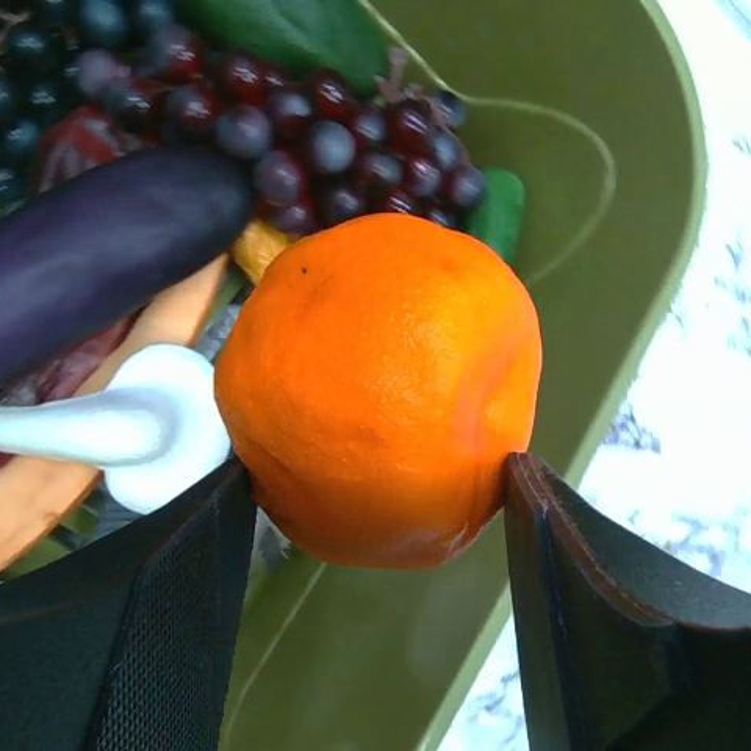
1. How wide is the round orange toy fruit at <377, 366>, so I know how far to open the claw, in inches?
About 2.3 in.
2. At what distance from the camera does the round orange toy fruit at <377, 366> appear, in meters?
About 0.115 m.
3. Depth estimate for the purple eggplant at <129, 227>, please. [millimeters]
About 230 mm.
